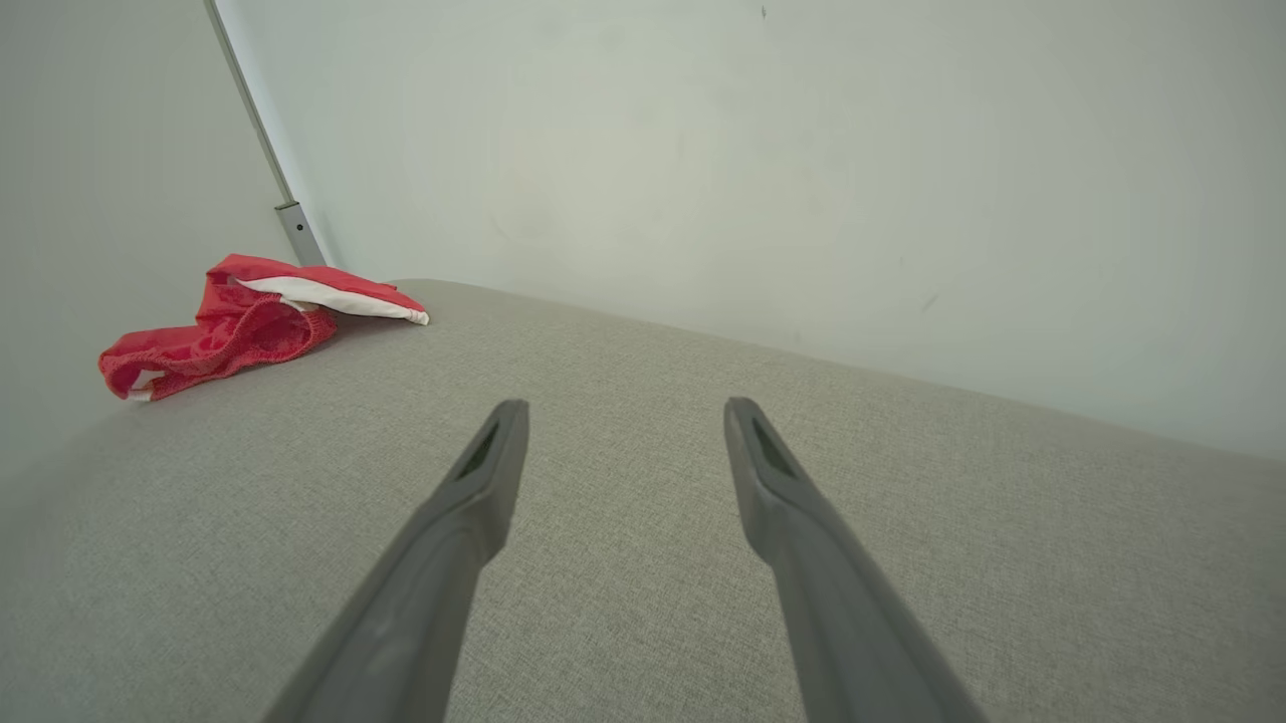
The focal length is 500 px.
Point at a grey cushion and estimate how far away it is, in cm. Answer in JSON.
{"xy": [1004, 522], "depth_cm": 23.2}
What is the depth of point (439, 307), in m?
0.50
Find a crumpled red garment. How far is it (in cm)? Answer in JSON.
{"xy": [217, 330], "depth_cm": 42.2}
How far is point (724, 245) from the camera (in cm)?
53.3
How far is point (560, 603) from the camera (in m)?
0.21
